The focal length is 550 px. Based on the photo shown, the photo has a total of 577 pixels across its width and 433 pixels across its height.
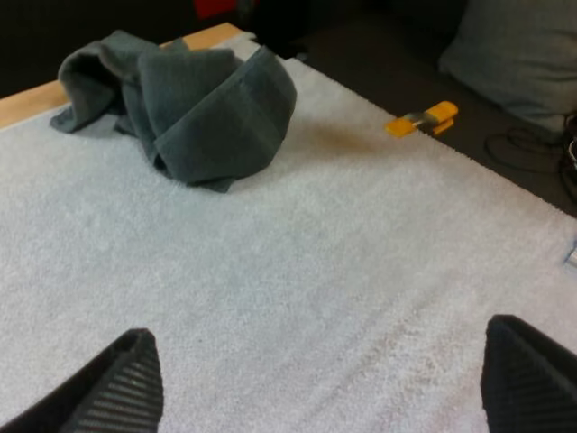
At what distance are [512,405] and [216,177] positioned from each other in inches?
19.72

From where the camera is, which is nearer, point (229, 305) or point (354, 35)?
point (229, 305)

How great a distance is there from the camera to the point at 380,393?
43.2 cm

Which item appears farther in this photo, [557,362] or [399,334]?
[399,334]

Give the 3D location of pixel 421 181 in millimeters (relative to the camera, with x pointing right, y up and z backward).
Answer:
(138, 52, -631)

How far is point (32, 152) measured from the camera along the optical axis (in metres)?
0.563

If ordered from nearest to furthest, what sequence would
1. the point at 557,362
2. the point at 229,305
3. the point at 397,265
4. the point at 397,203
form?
the point at 557,362 < the point at 229,305 < the point at 397,265 < the point at 397,203

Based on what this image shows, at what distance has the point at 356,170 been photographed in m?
0.627

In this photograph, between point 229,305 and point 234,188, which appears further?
point 234,188

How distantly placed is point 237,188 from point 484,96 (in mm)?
871

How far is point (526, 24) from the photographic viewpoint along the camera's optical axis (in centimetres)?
112.2

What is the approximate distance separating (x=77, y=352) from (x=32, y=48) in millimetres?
522

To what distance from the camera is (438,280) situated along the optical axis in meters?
0.525

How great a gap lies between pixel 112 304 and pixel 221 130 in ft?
0.653

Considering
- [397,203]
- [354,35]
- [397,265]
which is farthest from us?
[354,35]

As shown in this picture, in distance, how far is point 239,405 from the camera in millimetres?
410

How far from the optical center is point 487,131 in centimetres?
117.3

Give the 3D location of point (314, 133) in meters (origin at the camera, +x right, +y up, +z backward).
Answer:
(0.016, 0.113, -0.664)

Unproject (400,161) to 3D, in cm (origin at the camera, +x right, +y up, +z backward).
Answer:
(11.9, 7.9, -65.5)

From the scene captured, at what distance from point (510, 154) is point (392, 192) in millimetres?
620

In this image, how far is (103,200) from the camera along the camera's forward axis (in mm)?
534

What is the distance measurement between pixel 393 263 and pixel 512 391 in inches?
17.58

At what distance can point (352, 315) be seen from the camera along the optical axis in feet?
1.581
